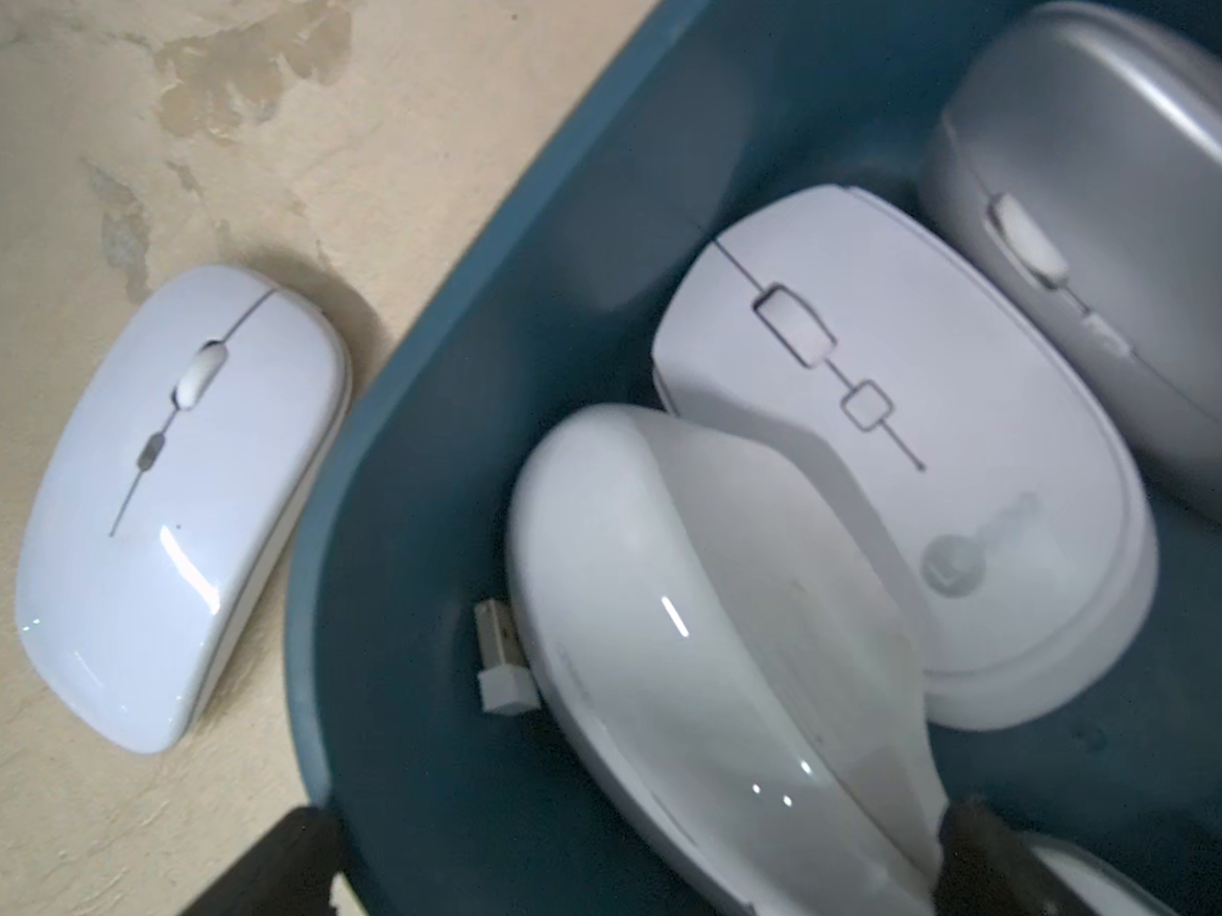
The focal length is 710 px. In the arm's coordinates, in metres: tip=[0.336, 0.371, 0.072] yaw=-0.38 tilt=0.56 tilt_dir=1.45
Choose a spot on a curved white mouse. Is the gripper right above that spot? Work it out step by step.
Curved white mouse: at (711, 656)
Spot straight below the gripper: (655, 820)
Error right in the picture ≈ 0.008 m
Error up in the picture ≈ 0.024 m
Picture right, in the arm's axes = (cos(yaw), sin(yaw)) = (cos(-0.38), sin(-0.38)) = (0.929, -0.371)
Picture up, in the arm's axes = (-sin(yaw), cos(yaw)) = (0.371, 0.929)
Move = error right * picture right + error up * picture up = 0.008 * (0.929, -0.371) + 0.024 * (0.371, 0.929) = (0.016, 0.019) m
New position = tip + move = (0.336, 0.371) + (0.016, 0.019) = (0.352, 0.390) m
Distance to move = sqrt(0.016^2 + 0.019^2) = 0.025 m
Lined up (within 0.02 m)? 0.025 >= 0.02, so no
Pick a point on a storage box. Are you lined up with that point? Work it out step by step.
Storage box: at (433, 374)
Spot straight below the gripper: (655, 820)
Error right in the picture ≈ -0.031 m
Error up in the picture ≈ 0.061 m
Picture right, in the arm's axes = (cos(yaw), sin(yaw)) = (cos(-0.38), sin(-0.38)) = (0.929, -0.371)
Picture up, in the arm's axes = (-sin(yaw), cos(yaw)) = (0.371, 0.929)
Move = error right * picture right + error up * picture up = -0.031 * (0.929, -0.371) + 0.061 * (0.371, 0.929) = (-0.006, 0.068) m
New position = tip + move = (0.336, 0.371) + (-0.006, 0.068) = (0.330, 0.439) m
Distance to move = sqrt((-0.006)^2 + 0.068^2) = 0.068 m
Lined up (within 0.02 m)? 0.068 >= 0.02, so no
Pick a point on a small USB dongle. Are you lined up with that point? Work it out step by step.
Small USB dongle: at (502, 660)
Spot straight below the gripper: (655, 820)
Error right in the picture ≈ -0.030 m
Error up in the picture ≈ 0.018 m
Picture right, in the arm's axes = (cos(yaw), sin(yaw)) = (cos(-0.38), sin(-0.38)) = (0.929, -0.371)
Picture up, in the arm's axes = (-sin(yaw), cos(yaw)) = (0.371, 0.929)
Move = error right * picture right + error up * picture up = -0.030 * (0.929, -0.371) + 0.018 * (0.371, 0.929) = (-0.021, 0.028) m
New position = tip + move = (0.336, 0.371) + (-0.021, 0.028) = (0.315, 0.399) m
Distance to move = sqrt((-0.021)^2 + 0.028^2) = 0.035 m
Lined up (within 0.02 m)? 0.035 >= 0.02, so no
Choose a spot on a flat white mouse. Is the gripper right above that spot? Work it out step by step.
Flat white mouse: at (907, 439)
Spot straight below the gripper: (655, 820)
Error right in the picture ≈ 0.039 m
Error up in the picture ≈ 0.054 m
Picture right, in the arm's axes = (cos(yaw), sin(yaw)) = (cos(-0.38), sin(-0.38)) = (0.929, -0.371)
Picture up, in the arm's axes = (-sin(yaw), cos(yaw)) = (0.371, 0.929)
Move = error right * picture right + error up * picture up = 0.039 * (0.929, -0.371) + 0.054 * (0.371, 0.929) = (0.056, 0.036) m
New position = tip + move = (0.336, 0.371) + (0.056, 0.036) = (0.392, 0.407) m
Distance to move = sqrt(0.056^2 + 0.036^2) = 0.067 m
Lined up (within 0.02 m)? 0.067 >= 0.02, so no
